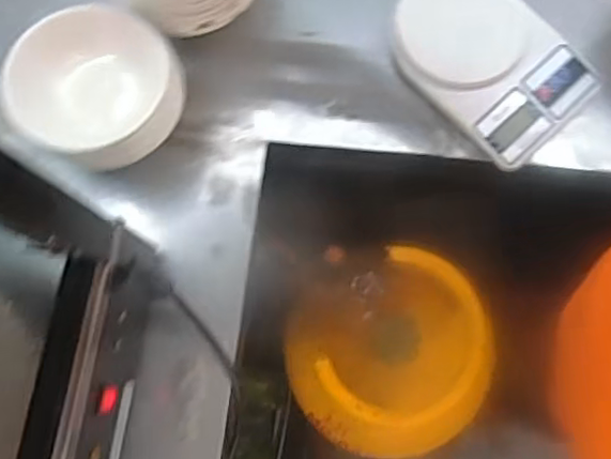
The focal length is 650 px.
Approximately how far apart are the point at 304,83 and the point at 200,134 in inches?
4.83

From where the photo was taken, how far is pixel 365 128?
2.249ft

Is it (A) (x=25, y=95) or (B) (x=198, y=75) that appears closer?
(A) (x=25, y=95)

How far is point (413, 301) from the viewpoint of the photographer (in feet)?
2.890

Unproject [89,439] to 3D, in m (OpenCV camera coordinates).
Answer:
(-0.169, 0.166, 0.563)

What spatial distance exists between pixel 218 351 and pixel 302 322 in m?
0.274

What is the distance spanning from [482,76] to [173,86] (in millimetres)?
310

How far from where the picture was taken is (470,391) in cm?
73.2

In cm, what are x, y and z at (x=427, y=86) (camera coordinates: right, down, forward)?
(12.9, -15.1, 67.1)

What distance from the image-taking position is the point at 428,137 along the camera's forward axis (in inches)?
26.40

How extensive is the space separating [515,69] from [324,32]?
0.211m

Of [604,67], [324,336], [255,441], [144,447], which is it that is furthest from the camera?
[255,441]

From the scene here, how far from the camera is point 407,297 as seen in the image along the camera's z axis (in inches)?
34.68

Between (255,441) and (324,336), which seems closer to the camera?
(324,336)

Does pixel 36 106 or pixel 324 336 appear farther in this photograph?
pixel 324 336

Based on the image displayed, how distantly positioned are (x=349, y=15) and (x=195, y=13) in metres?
0.164

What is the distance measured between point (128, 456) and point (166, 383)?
0.218ft

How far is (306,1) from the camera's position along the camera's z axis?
701mm

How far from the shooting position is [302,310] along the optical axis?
2.910 feet

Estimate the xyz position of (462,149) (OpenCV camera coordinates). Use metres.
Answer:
(0.165, -0.084, 0.666)

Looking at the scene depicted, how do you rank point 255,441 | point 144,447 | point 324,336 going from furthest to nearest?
1. point 255,441
2. point 324,336
3. point 144,447

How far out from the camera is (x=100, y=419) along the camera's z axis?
1.867ft

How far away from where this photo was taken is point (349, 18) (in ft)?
2.298
